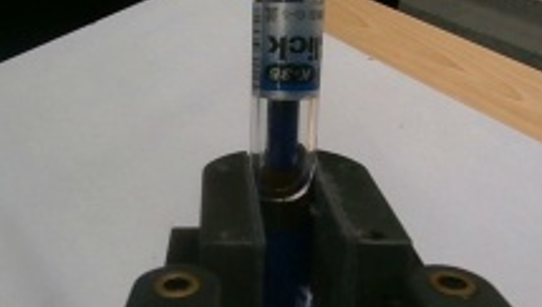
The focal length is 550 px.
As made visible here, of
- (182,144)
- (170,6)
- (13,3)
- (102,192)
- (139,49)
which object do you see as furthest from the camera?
(13,3)

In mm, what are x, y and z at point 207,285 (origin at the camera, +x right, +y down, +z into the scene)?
(-8, 17, 70)

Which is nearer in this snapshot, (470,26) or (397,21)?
(397,21)

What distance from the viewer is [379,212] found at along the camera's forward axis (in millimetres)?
85

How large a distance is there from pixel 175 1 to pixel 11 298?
0.990 ft

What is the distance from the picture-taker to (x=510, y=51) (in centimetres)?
154.3

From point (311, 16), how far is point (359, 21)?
0.416 meters

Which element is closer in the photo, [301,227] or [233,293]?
[233,293]

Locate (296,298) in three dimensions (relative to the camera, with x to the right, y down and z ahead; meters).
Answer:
(0.005, 0.027, 0.102)

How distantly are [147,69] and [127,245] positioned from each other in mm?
164

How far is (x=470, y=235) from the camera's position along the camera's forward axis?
11.44 inches

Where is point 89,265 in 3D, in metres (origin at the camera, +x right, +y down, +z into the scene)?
(-0.095, 0.058, 0.277)

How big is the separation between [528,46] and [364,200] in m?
1.655

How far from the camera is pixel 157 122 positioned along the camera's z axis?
36.1cm

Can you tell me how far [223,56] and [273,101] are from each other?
331 millimetres

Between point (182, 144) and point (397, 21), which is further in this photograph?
point (397, 21)

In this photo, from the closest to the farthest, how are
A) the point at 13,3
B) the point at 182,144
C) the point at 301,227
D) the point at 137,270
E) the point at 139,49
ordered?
the point at 301,227
the point at 137,270
the point at 182,144
the point at 139,49
the point at 13,3

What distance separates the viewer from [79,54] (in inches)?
16.66

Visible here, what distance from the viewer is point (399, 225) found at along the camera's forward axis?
81 mm

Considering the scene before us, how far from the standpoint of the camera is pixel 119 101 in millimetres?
378

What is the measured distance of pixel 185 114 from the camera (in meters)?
0.366

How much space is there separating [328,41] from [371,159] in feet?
0.428

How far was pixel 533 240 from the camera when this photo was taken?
0.943ft
